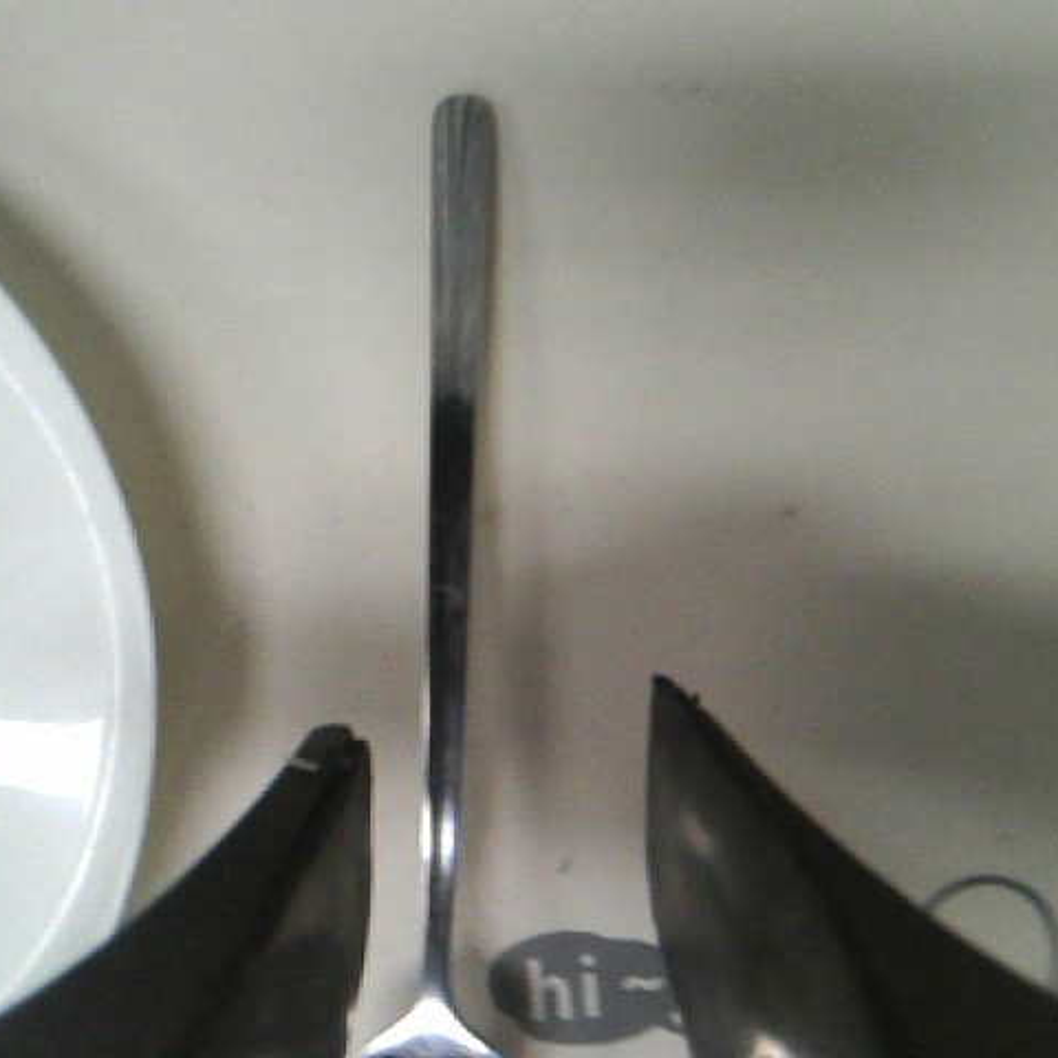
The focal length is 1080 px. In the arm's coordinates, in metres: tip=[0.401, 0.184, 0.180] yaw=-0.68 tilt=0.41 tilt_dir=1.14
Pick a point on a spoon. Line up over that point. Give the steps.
Spoon: pixel (470, 142)
Going straight down, the gripper lands at: (559, 718)
Offset right in the picture ~ -0.010 m
Offset up in the picture ~ 0.089 m
Picture right, in the arm's axes = (cos(yaw), sin(yaw)) = (cos(-0.68), sin(-0.68)) = (0.778, -0.629)
Picture up, in the arm's axes = (-sin(yaw), cos(yaw)) = (0.629, 0.778)
Move = offset right * picture right + offset up * picture up = -0.010 * (0.778, -0.629) + 0.089 * (0.629, 0.778) = (0.048, 0.076) m
Target = tip + move = (0.401, 0.184) + (0.048, 0.076) = (0.449, 0.260) m
Length of the move = sqrt(0.048**2 + 0.076**2) = 0.090 m
Lined up before the move (within 0.02 m)? 0.090 >= 0.02, so no
